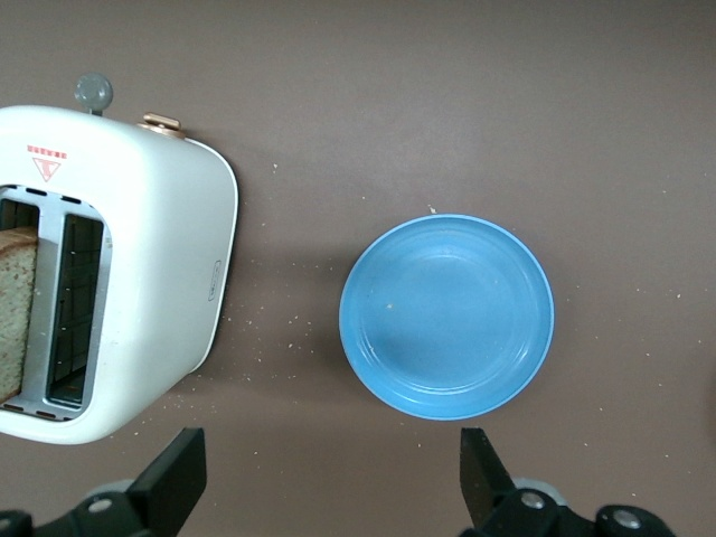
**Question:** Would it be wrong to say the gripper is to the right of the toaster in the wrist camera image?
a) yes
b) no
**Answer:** b

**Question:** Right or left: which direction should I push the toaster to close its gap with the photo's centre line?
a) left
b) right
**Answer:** b

